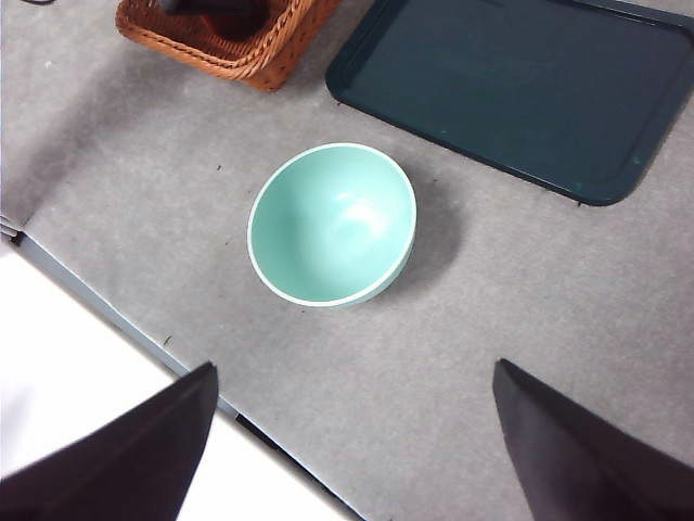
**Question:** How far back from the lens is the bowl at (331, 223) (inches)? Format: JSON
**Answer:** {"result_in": 15.2}

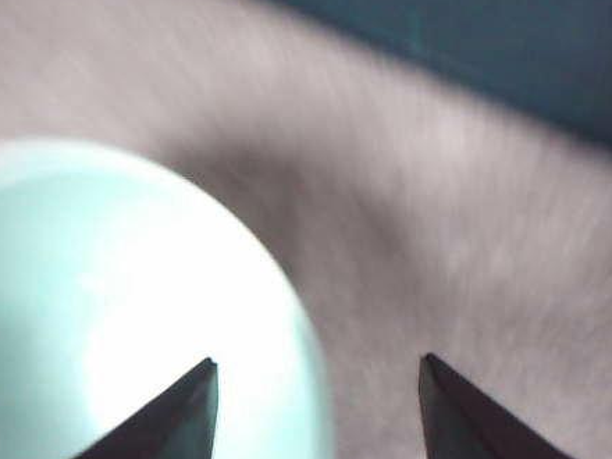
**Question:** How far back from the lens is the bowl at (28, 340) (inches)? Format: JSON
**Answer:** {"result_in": 6.9}

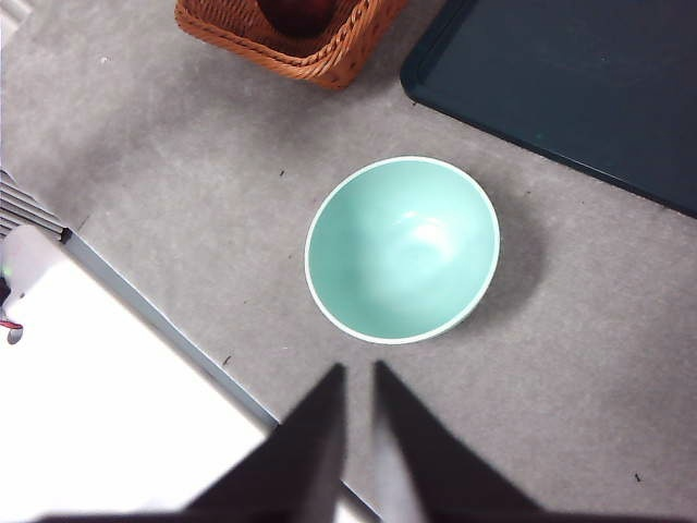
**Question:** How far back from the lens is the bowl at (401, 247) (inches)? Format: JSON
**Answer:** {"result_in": 13.7}

